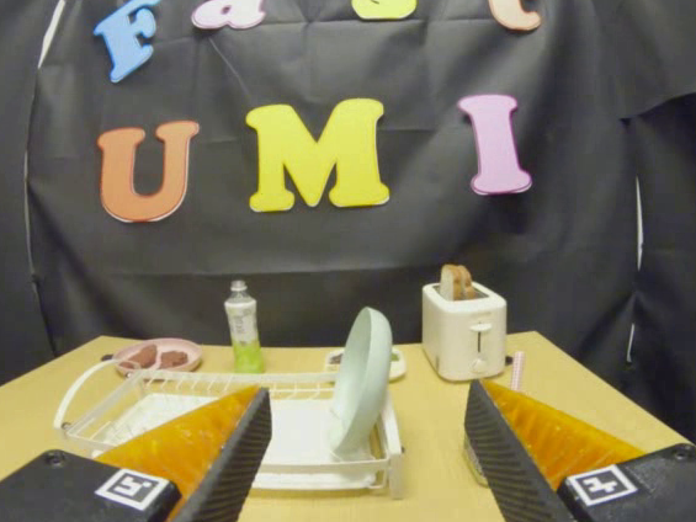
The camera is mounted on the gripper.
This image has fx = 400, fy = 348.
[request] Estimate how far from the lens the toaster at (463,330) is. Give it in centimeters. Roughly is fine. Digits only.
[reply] 66
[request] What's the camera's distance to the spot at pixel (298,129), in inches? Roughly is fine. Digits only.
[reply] 37
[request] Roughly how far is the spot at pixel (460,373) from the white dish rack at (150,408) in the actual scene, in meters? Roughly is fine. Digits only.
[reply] 0.54
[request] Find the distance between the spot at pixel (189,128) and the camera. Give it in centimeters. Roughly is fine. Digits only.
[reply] 92
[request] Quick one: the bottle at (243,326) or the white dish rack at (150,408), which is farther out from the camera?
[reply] bottle
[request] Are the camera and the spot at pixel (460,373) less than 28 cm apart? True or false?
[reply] false
